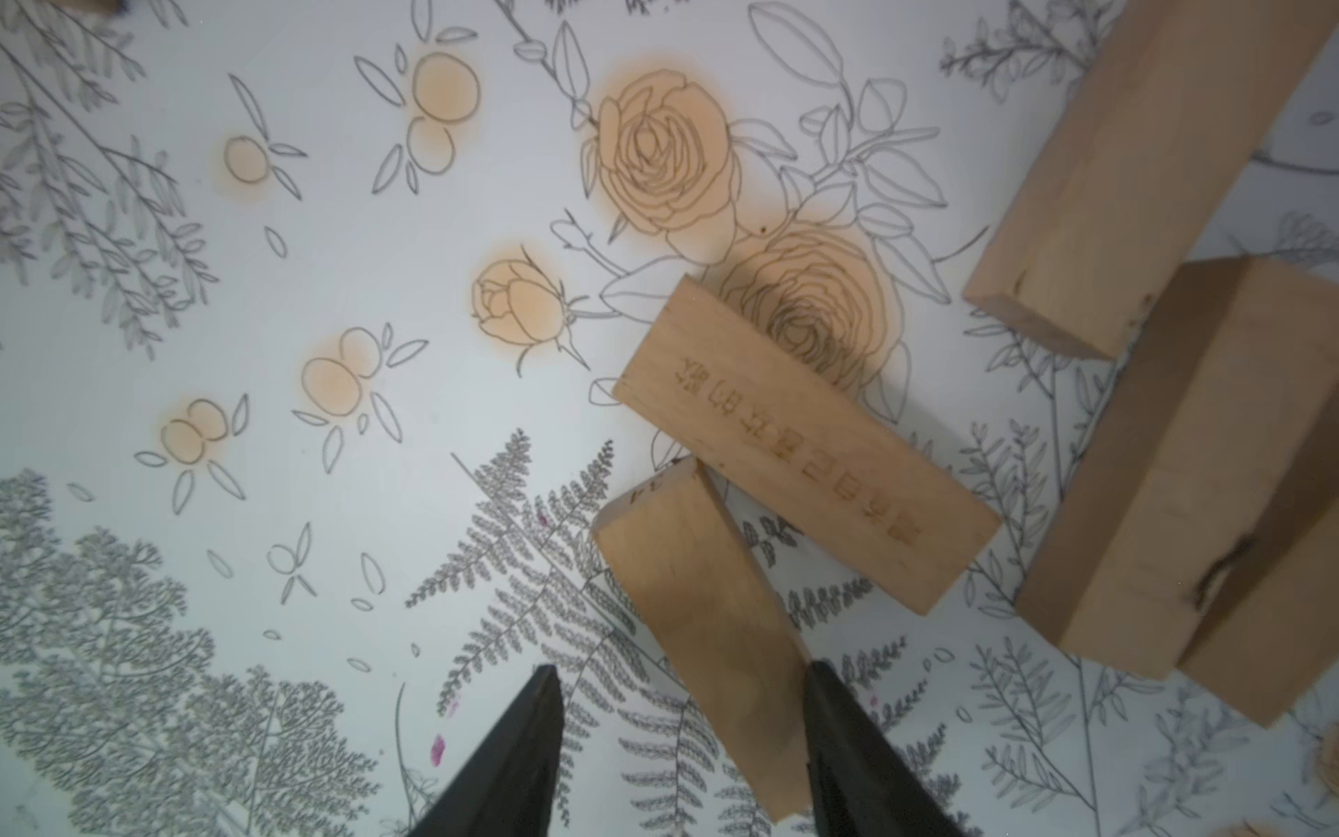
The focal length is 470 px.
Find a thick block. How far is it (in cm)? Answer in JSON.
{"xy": [1197, 471], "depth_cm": 8.9}
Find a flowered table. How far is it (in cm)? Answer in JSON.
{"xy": [218, 303], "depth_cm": 10.1}
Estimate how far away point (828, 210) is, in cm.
9.5
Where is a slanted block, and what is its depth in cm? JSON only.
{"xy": [1144, 174], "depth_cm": 7.9}
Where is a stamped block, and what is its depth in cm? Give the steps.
Pixel: (805, 454)
Opposite edges: (647, 334), (967, 565)
Apparent span = sqrt((967 - 647)^2 + (565 - 334)^2) = 395 px
Physical span: about 7.5 cm
Depth = focal length * physical span / apparent span = 470 * 7.5 / 395 = 8.9 cm
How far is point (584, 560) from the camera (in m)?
0.11
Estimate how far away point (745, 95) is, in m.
0.09
